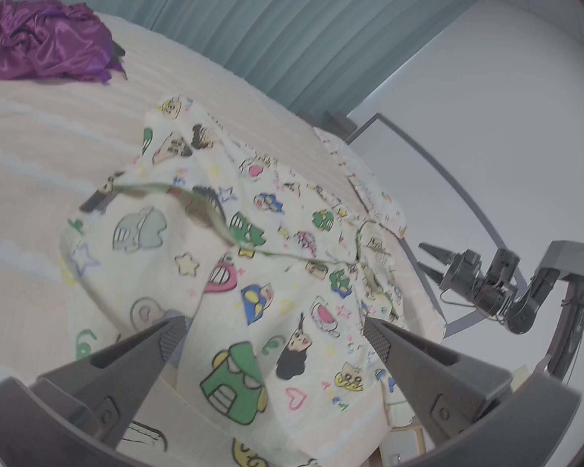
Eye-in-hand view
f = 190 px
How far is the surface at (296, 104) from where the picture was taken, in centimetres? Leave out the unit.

143.4

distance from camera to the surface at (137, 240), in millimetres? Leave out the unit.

115

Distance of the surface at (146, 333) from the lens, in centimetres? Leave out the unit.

6.1

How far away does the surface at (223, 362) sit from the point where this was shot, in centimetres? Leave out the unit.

11.4

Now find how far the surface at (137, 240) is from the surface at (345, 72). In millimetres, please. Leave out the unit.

1865

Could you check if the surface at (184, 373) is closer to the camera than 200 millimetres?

yes

